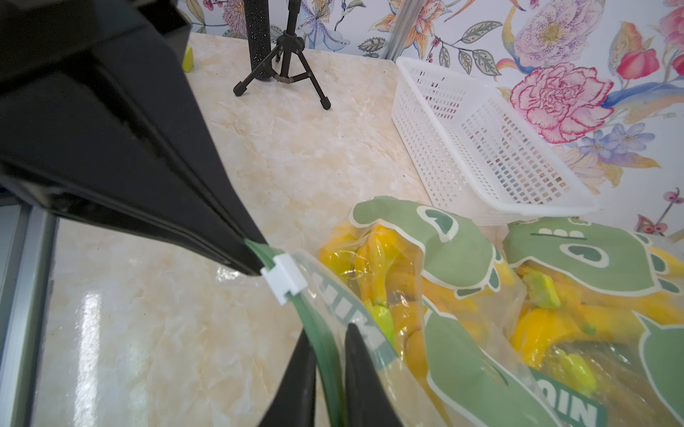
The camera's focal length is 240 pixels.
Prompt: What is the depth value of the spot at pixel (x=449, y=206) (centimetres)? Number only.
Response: 37.3

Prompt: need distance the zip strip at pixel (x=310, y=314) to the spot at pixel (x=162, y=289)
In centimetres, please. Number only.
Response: 21.6

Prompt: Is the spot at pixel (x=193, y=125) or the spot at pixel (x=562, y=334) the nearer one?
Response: spot at pixel (x=193, y=125)

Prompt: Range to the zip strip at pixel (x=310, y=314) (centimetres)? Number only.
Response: 8.3

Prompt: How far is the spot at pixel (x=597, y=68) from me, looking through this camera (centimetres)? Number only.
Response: 40.8

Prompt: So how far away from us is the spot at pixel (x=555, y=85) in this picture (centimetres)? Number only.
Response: 45.9

